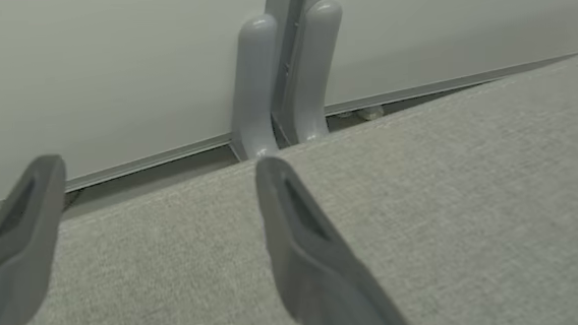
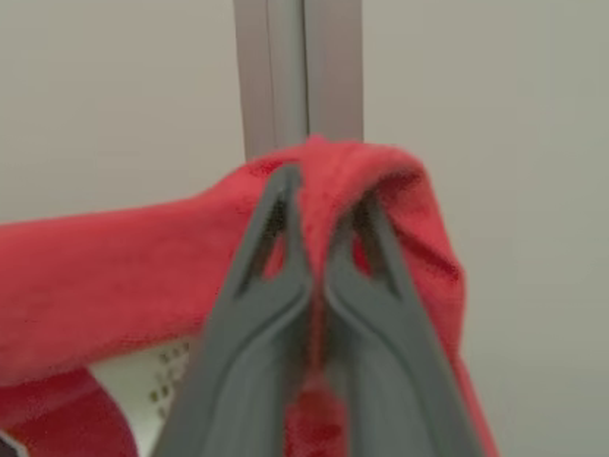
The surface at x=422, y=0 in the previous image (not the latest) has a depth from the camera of 54.0cm.
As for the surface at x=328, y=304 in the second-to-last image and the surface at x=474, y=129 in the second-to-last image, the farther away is the surface at x=474, y=129 in the second-to-last image.
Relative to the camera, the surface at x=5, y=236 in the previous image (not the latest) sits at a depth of 7.7cm.
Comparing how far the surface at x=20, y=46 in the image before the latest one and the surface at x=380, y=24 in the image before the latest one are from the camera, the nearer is the surface at x=20, y=46 in the image before the latest one.
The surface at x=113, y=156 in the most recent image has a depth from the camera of 41.5cm.
